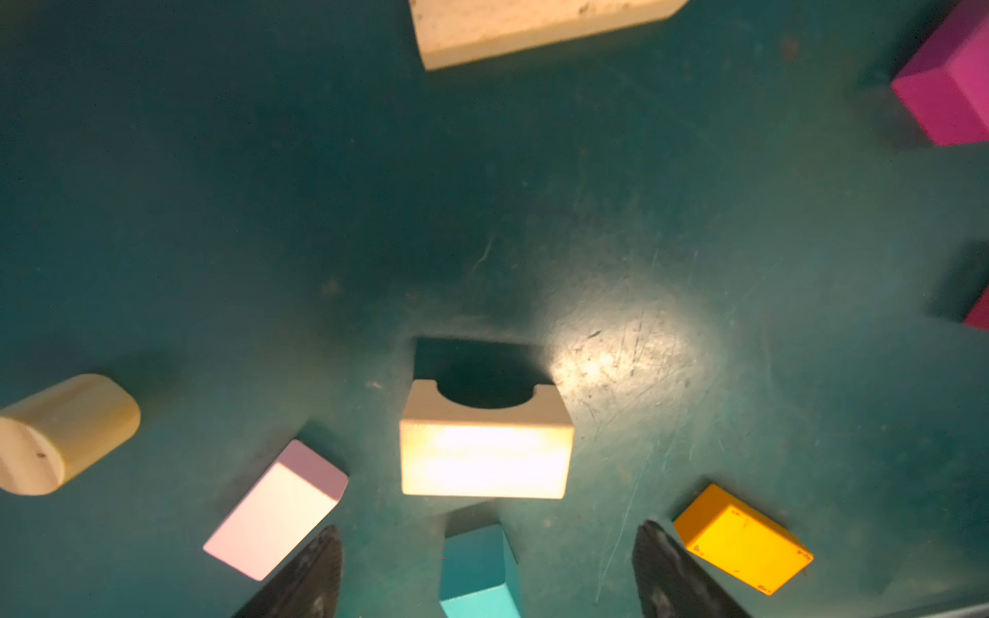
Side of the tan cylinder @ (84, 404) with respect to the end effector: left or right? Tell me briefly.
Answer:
From the hand's current position, the tan cylinder @ (84, 404) is to the left.
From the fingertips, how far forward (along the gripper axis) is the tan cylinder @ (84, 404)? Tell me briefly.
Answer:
The approach-axis offset between the TCP and the tan cylinder @ (84, 404) is 4.4 centimetres.
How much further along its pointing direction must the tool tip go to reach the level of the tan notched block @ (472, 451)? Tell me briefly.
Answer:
To be level with the tan notched block @ (472, 451), the gripper must still advance 3.0 centimetres.
